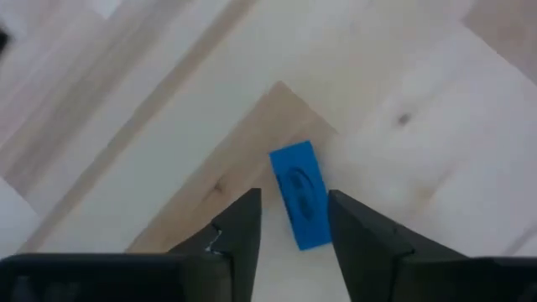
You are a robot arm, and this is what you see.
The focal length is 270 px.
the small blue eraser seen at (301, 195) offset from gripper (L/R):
Right: 0.004 meters
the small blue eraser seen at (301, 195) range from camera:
0.124 meters
